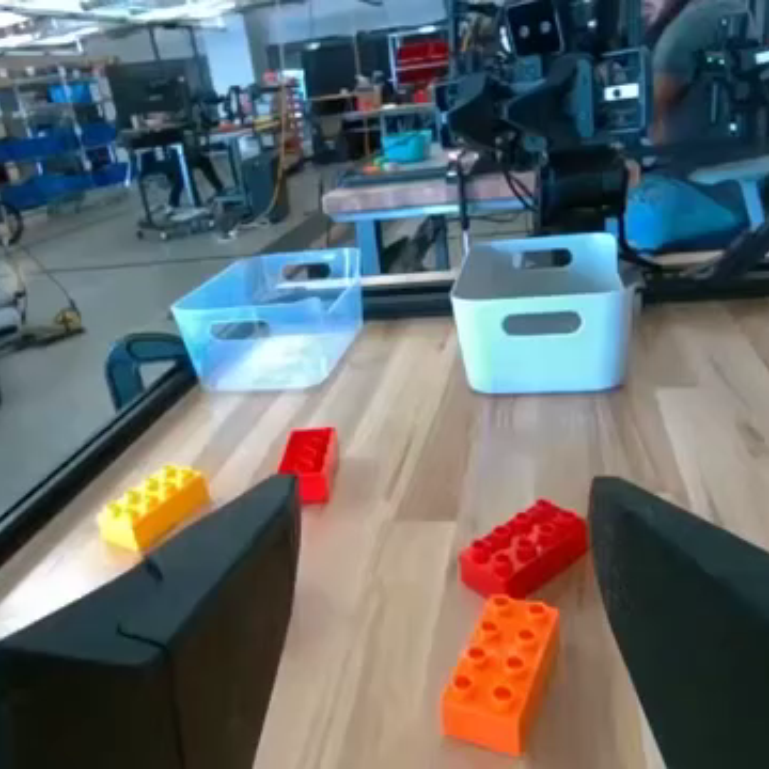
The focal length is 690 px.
If the red block near x=532, y=545 were moved farther out on its current side of the gripper, which way would it go in the image, left or right?
Right
In the camera's view, which way would the yellow block near x=159, y=503 need to slide to line up with the red block near x=532, y=545: right or left?
Right
Would an arrow drawn from the gripper pointing away from the yellow block near x=159, y=503 aim to the left or right?
Right
